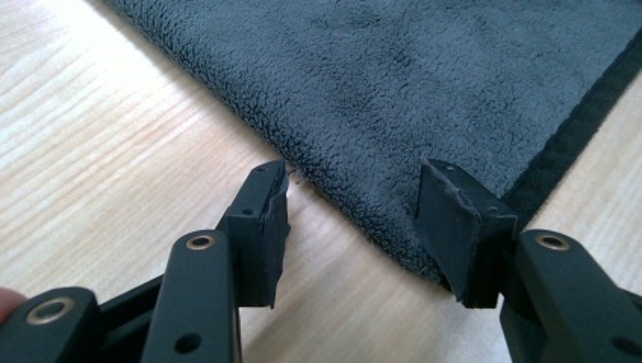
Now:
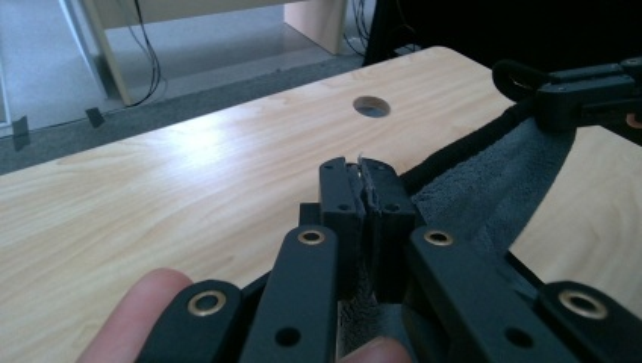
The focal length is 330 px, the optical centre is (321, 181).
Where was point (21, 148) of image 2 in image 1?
out of view
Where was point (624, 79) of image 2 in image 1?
moved
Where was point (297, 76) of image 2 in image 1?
out of view
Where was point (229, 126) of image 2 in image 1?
out of view
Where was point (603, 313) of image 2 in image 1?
on the gripper
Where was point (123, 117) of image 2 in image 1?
out of view
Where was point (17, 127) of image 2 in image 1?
out of view
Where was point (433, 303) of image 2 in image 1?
on the gripper
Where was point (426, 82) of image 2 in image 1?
out of view
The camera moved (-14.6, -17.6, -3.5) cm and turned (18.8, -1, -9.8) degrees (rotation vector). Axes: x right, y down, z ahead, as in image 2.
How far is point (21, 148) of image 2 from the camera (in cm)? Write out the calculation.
Match in image 1: out of view, so can't triangulate
Depth by eye ≈ 120.2 cm
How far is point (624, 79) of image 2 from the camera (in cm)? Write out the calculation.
Match in image 1: it moved, so can't triangulate
Depth by eye ≈ 16.7 cm
